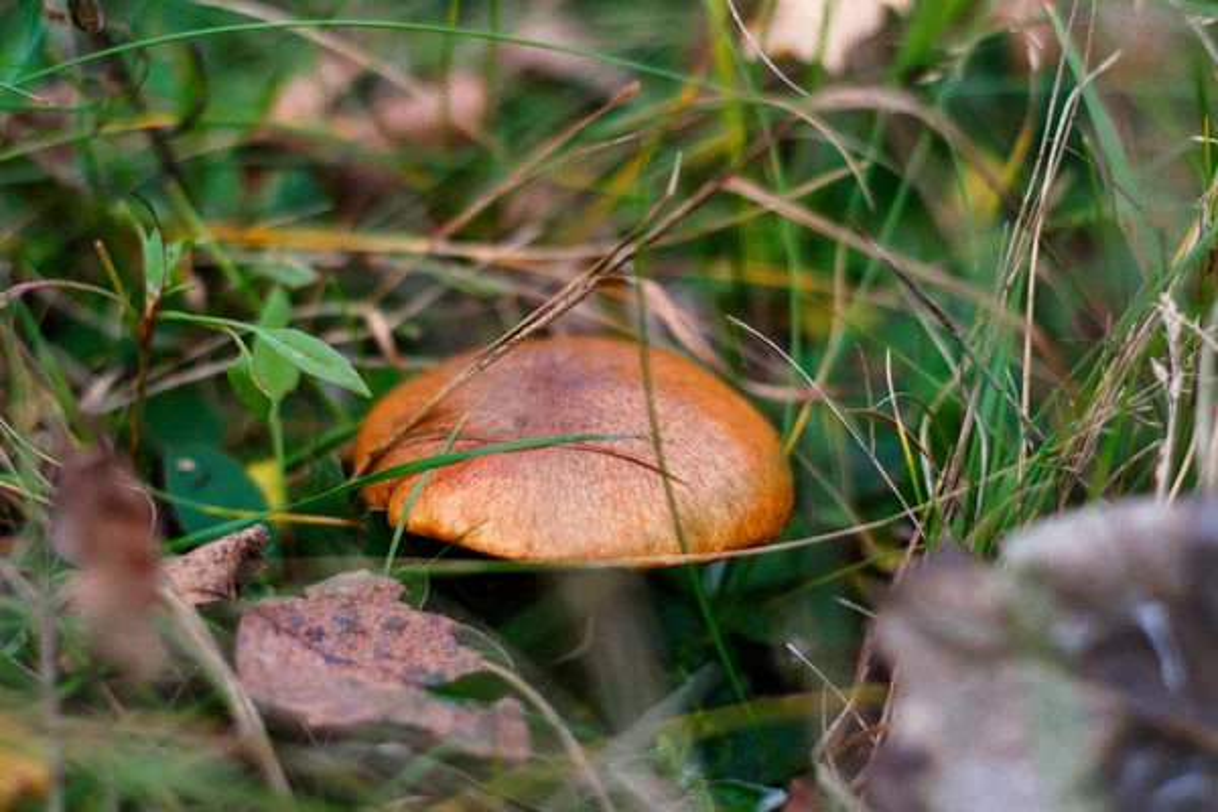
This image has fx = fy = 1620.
Quick question, how long is the brown mushroom cap near (583, 471) (cm)?
About 7.0 cm.
Please estimate the real-world length of the brown debris near (370, 668), taking its longest visible dimension. Give it in cm.
About 4.3 cm.
Guess how far the blade of grass over mushroom near (681, 528) is from the lens. Give it in cm.
About 25.2 cm.
How far off is the green leaf near (398, 471) from the blade of grass over mushroom near (681, 528) (cm)?
About 4.5 cm.
